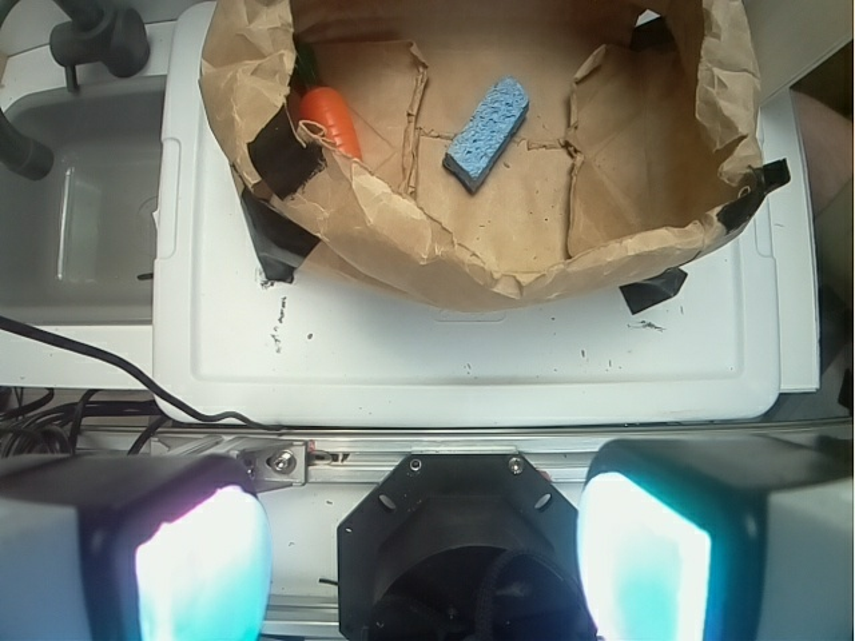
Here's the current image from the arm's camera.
Quick check: how far is the grey sink at (75, 202) from the white plastic lid at (469, 362) (mm)? Answer: I get 363 mm.
How far from the bag at (441, 255) is the sponge at (486, 132) (mm)? Answer: approx 151 mm
Jaw opening for the sponge (mm)? Answer: About 27 mm, judging by the image.
In the real world, how long is the sponge (mm)? Answer: I make the sponge about 69 mm.
camera to the bag distance pls
Use mm. Answer: 154 mm, roughly.
